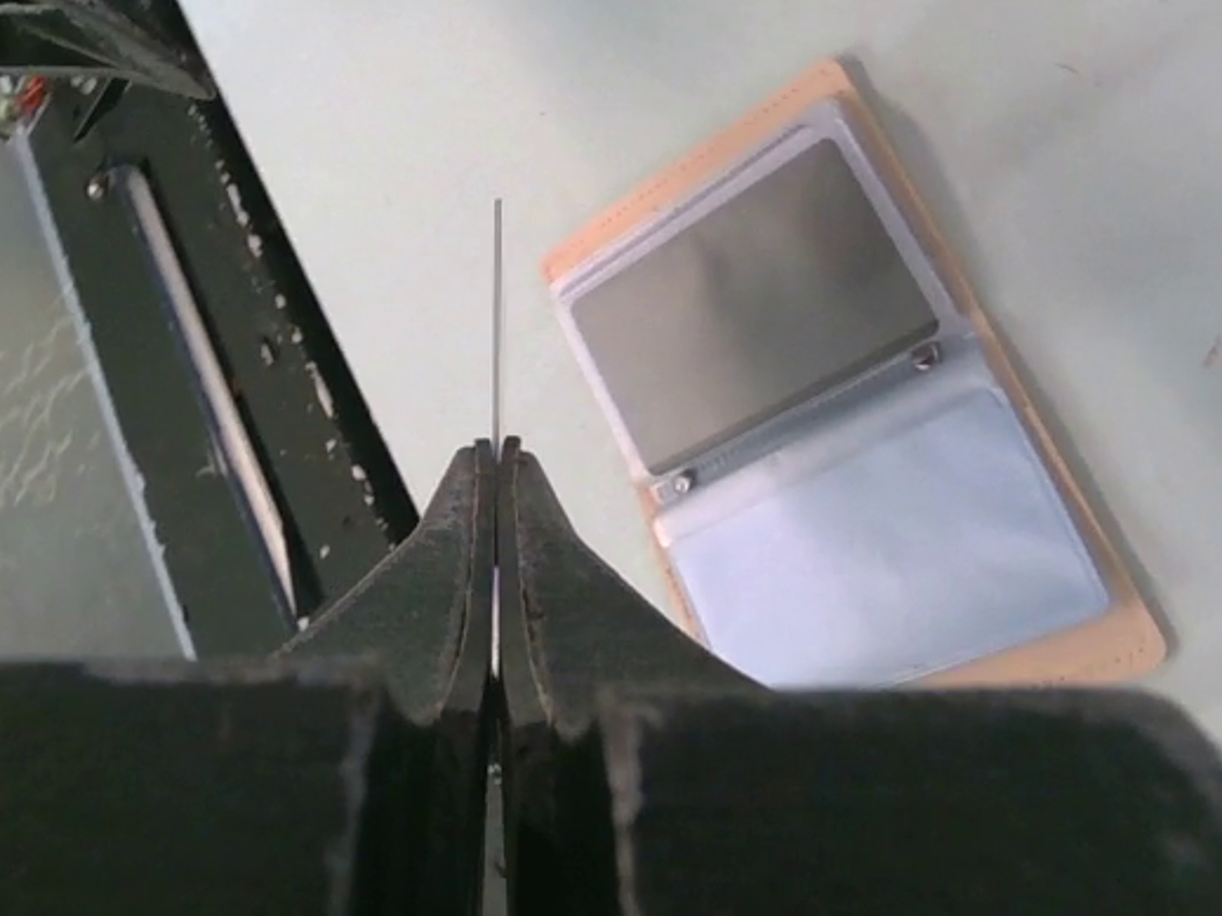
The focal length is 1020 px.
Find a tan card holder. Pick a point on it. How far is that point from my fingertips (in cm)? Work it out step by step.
Where the fingertips would meet: at (497, 466), depth ≈ 14.9 cm
Tan card holder: at (877, 526), depth ≈ 23.8 cm
Forward = object depth - fingertip depth = 23.8 - 14.9 = 8.9 cm
Right of the fingertips ≈ 8.8 cm
Down from the fingertips ≈ 2.4 cm
Total distance = √(forward² + right² + down²) = √(8.9² + 8.8² + 2.4²) = 12.7 cm
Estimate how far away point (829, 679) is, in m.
0.24
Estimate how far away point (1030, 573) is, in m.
0.21
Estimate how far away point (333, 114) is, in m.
0.39
